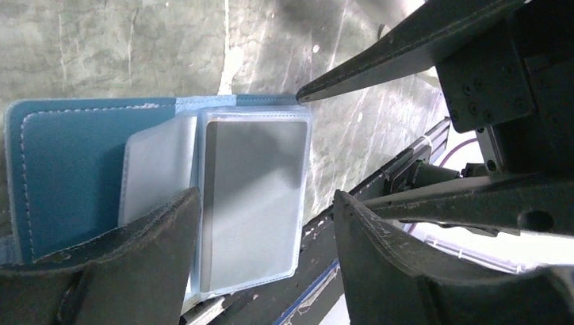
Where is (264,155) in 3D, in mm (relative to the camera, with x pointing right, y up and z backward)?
(-11, 3, -167)

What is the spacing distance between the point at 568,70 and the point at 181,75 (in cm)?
14.5

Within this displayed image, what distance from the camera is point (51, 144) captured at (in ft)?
0.347

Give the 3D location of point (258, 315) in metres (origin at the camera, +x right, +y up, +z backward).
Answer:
(-0.020, -0.110, -0.246)

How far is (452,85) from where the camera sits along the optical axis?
0.172 meters

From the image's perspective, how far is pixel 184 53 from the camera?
0.472 feet

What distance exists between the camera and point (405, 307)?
6.6 cm

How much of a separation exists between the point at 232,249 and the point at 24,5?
4.89 inches

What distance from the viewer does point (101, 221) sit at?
0.125 metres

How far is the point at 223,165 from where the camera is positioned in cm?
15.4

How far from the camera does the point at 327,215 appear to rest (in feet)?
1.007

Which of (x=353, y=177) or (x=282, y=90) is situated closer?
(x=282, y=90)

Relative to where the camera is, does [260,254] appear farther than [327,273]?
No

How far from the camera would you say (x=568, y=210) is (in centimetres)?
10.8

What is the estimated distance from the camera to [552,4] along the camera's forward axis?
0.421 feet

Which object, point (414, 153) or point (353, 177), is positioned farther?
point (414, 153)

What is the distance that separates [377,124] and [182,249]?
282 mm

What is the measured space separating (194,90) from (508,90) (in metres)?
0.134

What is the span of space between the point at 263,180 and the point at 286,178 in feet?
0.048

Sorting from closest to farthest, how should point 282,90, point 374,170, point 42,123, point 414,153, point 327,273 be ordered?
point 42,123 < point 282,90 < point 327,273 < point 374,170 < point 414,153

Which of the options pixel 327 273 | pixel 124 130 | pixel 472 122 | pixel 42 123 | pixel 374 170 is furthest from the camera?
pixel 374 170

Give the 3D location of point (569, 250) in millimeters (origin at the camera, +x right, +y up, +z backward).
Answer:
(560, -174, -686)
